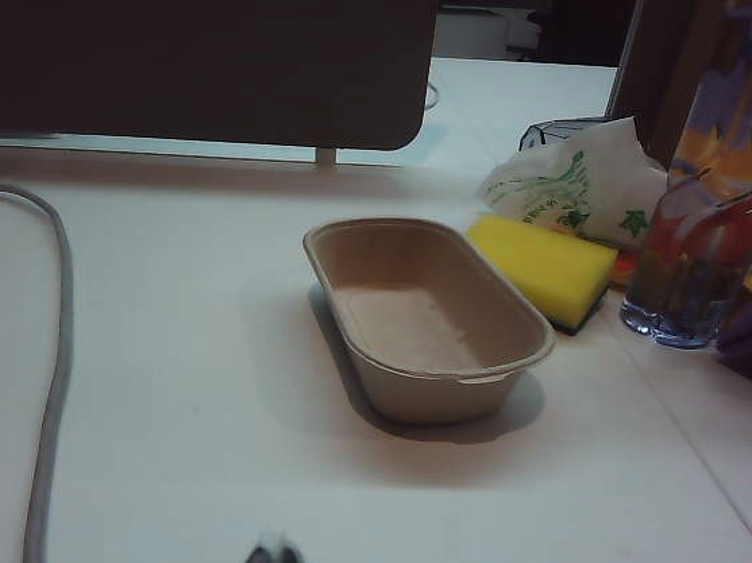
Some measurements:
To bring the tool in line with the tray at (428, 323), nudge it right.
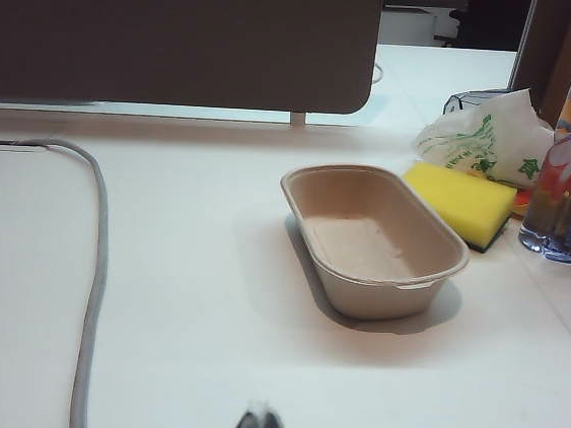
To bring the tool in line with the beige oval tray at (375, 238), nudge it right.
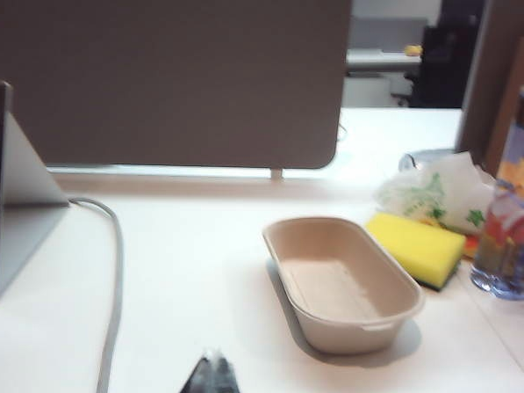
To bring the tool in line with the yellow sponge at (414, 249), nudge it right.
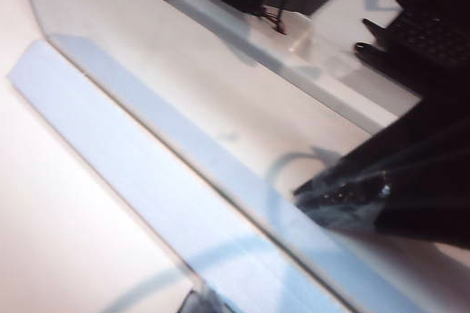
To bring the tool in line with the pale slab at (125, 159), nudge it left.
